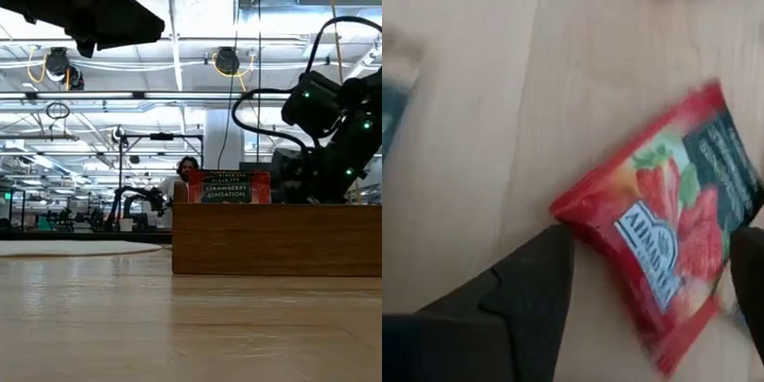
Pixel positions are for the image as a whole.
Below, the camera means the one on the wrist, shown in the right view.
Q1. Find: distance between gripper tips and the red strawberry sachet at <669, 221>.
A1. About 7 millimetres

